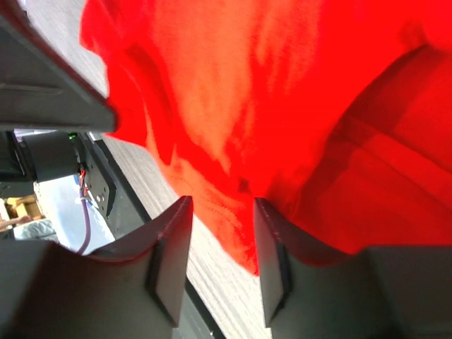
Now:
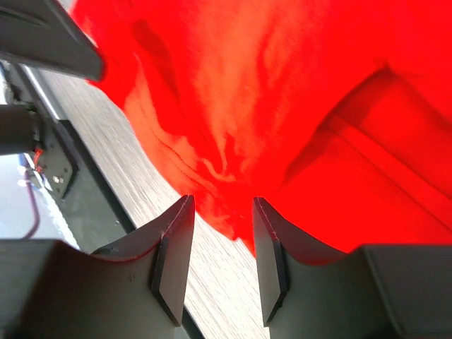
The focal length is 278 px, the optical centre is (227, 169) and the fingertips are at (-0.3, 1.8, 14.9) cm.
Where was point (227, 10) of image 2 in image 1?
[213, 4]
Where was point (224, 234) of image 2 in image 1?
[246, 268]
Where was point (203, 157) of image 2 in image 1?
[212, 182]
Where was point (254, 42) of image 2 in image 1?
[245, 38]
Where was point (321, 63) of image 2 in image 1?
[326, 52]
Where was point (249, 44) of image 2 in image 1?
[240, 41]
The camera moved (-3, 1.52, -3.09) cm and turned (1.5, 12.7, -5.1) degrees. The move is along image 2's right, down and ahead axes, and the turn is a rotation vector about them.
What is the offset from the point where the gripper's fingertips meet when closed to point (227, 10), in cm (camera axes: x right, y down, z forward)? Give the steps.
Match in image 1: (213, 4)
Lens distortion: small
With the camera's turn undone = (213, 4) rotated by (-1.5, -12.7, 5.1) degrees = (165, 6)
Disparity in x = 165 - 227 = -62 px
Pixels from centre = 165 - 227 = -62 px
Depth = (focal length * move right - pixels from centre * move ahead) / disparity = (278 * (-3) - (-62) * (-3.09)) / (-62) = (-834 - 191.58) / (-62) = -1025.58 / (-62) = 16.5 cm
Right of the camera = (x - centre x) * depth / focal length = (227 - 227) * 16.5 / 278 = 0.0 cm
Down from the camera = (y - centre y) * depth / focal length = (10 - 169) * 16.5 / 278 = -9.4 cm
From the fingertips = (right, down, depth) - fingertips = (0.0, -9.4, 16.5) - (-0.3, 1.8, 14.9) = (0.3, -11.2, 1.6) cm
Between the fingers? no
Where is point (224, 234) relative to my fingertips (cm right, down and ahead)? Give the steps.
Match in image 1: (246, 268)
Lens distortion: small
With the camera's turn undone = (246, 268) rotated by (-1.5, -12.7, 5.1) degrees = (174, 276)
Disparity in x = 174 - 224 = -50 px
Pixels from centre = 174 - 227 = -53 px
Depth = (focal length * move right - pixels from centre * move ahead) / disparity = (278 * (-3) - (-53) * (-3.09)) / (-50) = (-834 - 163.77) / (-50) = -997.77 / (-50) = 20.0 cm
Right of the camera = (x - centre x) * depth / focal length = (224 - 227) * 20.0 / 278 = -0.2 cm
Down from the camera = (y - centre y) * depth / focal length = (234 - 169) * 20.0 / 278 = 4.7 cm
From the fingertips = (right, down, depth) - fingertips = (-0.2, 4.7, 20.0) - (-0.3, 1.8, 14.9) = (0.1, 2.9, 5.1) cm
Between the fingers? no
